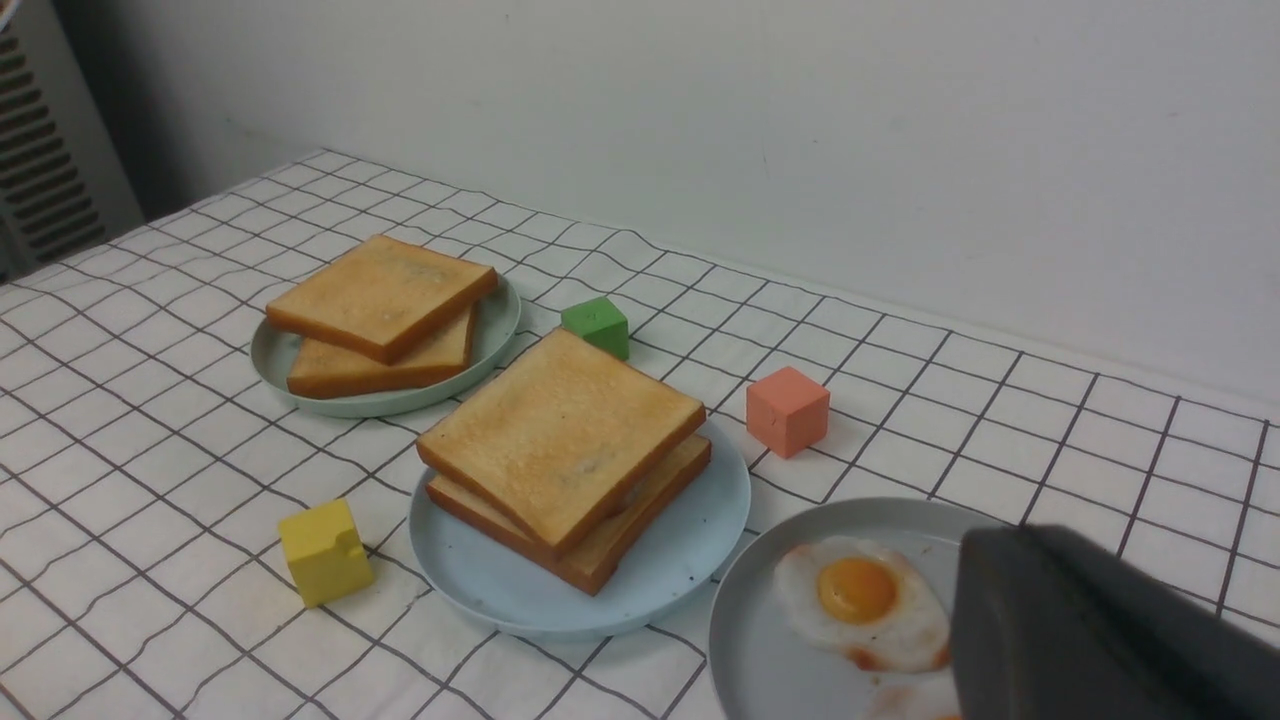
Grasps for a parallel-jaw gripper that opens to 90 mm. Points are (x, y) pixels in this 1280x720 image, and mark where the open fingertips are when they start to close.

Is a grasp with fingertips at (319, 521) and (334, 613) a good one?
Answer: Yes

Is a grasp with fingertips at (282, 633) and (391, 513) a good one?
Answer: Yes

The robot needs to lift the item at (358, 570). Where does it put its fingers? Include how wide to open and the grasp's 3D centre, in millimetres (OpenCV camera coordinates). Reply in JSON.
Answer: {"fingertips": [[274, 584], [383, 542]], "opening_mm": 57, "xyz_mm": [-174, 99, 481]}

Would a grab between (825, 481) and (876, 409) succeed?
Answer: No

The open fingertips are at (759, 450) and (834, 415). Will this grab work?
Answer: Yes

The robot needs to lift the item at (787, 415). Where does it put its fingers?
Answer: [[732, 398], [853, 449]]

